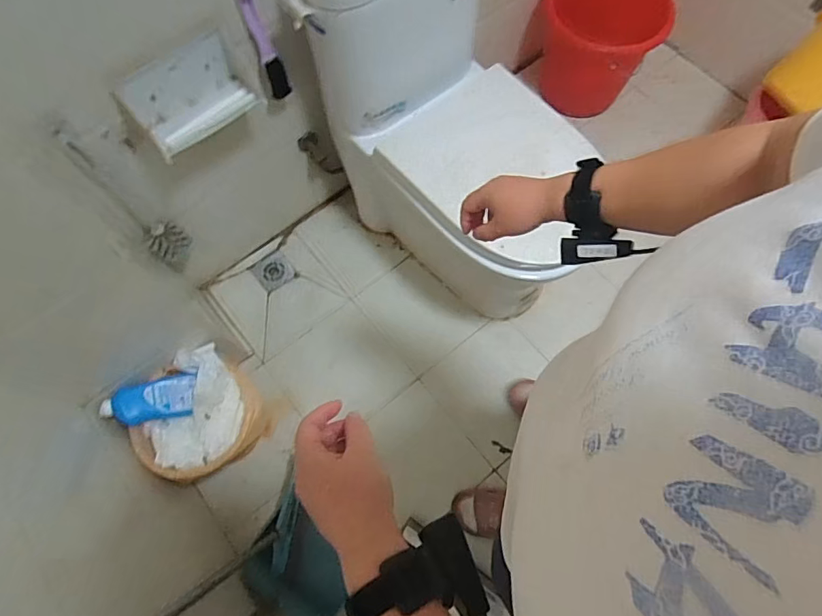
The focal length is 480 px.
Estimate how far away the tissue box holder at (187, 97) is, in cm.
85.0
